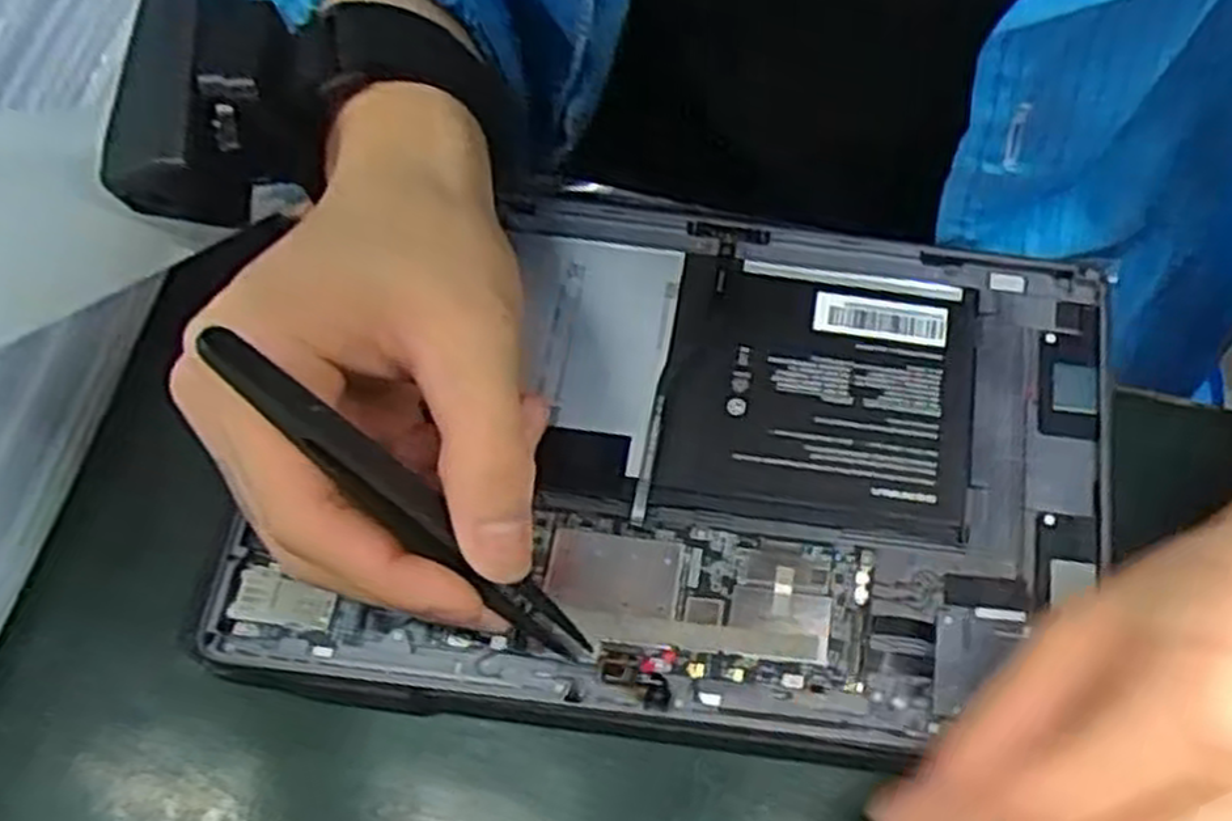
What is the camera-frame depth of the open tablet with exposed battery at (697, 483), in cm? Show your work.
Opposite edges: (231, 527), (1028, 622)
True size parallel to the image plane ≈ 24.7 cm
Size in pixels = sqrt((1028 - 231)^2 + (622 - 527)^2) = 803 px
Focal length ≈ 1000 px
Distance from the camera = focal length * true size / size in pixels = 1000 * 24.7 / 803 = 30.8 cm
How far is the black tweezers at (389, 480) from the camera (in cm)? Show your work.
Opposite edges: (200, 331), (587, 663)
True size parallel to the image plane ≈ 12.0 cm
Size in pixels = sqrt((587 - 200)^2 + (663 - 331)^2) = 510 px
Distance from the camera = focal length * true size / size in pixels = 1000 * 12.0 / 510 = 23.5 cm
